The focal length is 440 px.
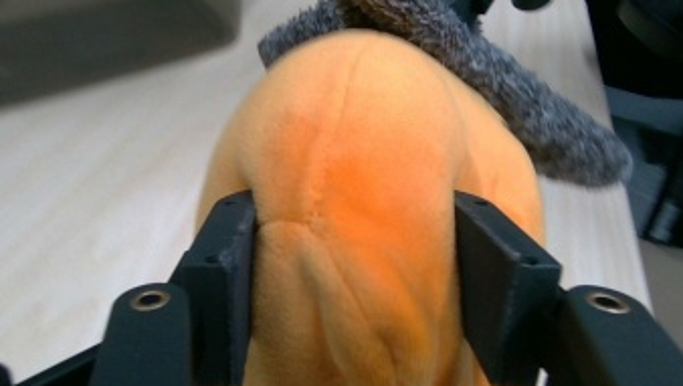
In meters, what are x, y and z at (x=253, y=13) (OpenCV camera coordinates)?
(-0.076, -0.155, 0.372)

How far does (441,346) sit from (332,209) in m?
0.04

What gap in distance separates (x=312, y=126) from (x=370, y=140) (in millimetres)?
13

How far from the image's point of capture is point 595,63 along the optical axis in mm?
359

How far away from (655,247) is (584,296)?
0.36 meters

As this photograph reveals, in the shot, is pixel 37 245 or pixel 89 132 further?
pixel 89 132

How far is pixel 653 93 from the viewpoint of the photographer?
118.7 cm

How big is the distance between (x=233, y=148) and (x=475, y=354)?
7.0cm

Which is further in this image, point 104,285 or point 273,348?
point 104,285

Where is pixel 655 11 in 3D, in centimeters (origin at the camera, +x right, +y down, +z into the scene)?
(21.7, -12.6, 31.8)

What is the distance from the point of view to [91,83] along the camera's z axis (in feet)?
0.93

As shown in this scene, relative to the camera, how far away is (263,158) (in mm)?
94

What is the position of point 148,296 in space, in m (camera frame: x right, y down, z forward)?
(-0.030, 0.016, 0.065)

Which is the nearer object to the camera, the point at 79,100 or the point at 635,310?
the point at 635,310

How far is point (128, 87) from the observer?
11.28 inches

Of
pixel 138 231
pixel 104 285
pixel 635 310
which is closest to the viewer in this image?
pixel 635 310

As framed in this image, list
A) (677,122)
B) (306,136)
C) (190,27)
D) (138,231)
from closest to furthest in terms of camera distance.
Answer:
1. (306,136)
2. (138,231)
3. (190,27)
4. (677,122)

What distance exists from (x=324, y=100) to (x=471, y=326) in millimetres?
55

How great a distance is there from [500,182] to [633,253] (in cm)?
15.7

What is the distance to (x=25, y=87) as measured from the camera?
25.9 centimetres

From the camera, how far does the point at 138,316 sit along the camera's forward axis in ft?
0.20

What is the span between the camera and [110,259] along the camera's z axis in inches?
7.76

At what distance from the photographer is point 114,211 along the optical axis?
21.6 centimetres
